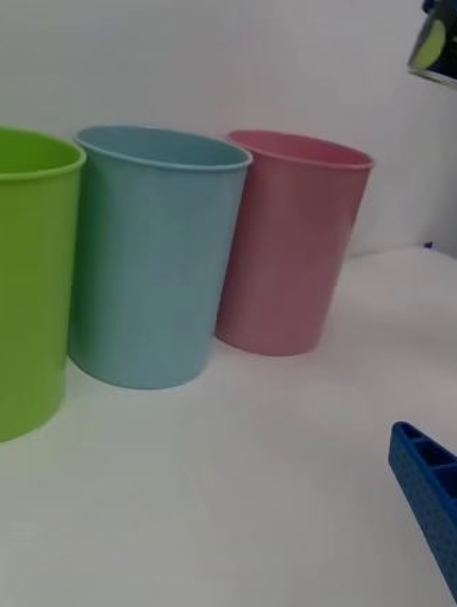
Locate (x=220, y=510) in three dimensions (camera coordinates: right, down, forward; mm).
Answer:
(-7, 152, 408)

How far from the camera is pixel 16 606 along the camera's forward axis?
316 millimetres

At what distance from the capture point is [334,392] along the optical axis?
0.571 m

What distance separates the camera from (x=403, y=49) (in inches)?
32.08

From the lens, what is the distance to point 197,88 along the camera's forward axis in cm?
61.6

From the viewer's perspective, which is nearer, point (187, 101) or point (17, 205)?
point (17, 205)

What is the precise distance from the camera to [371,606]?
360mm

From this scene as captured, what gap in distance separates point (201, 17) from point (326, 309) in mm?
348

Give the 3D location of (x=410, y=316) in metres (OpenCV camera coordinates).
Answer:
(0.251, 0.017, 0.779)

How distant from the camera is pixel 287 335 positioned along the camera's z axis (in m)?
0.612

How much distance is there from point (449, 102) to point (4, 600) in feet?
3.236

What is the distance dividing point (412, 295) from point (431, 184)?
0.292 metres

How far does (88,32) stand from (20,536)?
1.458ft

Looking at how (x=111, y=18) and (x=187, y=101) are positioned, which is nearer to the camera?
(x=111, y=18)

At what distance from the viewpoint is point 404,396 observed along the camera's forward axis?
58.8 centimetres

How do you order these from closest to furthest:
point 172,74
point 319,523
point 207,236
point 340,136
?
point 319,523, point 207,236, point 172,74, point 340,136

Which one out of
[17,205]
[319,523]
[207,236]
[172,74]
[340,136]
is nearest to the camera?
[17,205]

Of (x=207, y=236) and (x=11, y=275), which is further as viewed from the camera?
(x=207, y=236)

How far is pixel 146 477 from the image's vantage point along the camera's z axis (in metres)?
0.425

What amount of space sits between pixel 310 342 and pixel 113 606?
376 mm

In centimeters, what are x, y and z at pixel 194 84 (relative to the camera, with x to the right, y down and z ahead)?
(-3.8, -24.8, 61.2)

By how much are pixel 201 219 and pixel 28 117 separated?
207mm

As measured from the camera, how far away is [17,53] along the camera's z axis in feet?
1.577
